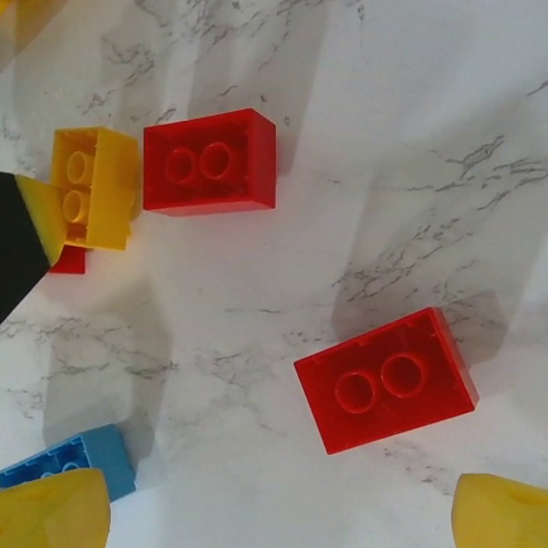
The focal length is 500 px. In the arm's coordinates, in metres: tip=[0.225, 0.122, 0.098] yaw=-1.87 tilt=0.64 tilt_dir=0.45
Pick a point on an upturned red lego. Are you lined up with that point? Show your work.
Upturned red lego: pixel (386, 378)
Going straight down, the gripper lands at: (378, 429)
Gap right in the picture ≈ 0.002 m
Gap up in the picture ≈ 0.015 m
Picture right, in the arm's axes = (cos(yaw), sin(yaw)) = (cos(-1.87), sin(-1.87)) = (-0.295, -0.956)
Picture up, in the arm's axes = (-sin(yaw), cos(yaw)) = (0.956, -0.295)
Move = gap right · picture right + gap up · picture up = 0.002 · (-0.295, -0.956) + 0.015 · (0.956, -0.295) = (0.014, -0.006) m
Goal = tip + move = (0.225, 0.122) + (0.014, -0.006) = (0.239, 0.116) m
Length of the move = √(0.014² + (-0.006)²) = 0.015 m
Lined up (within 0.02 m)? 0.015 < 0.02, so yes
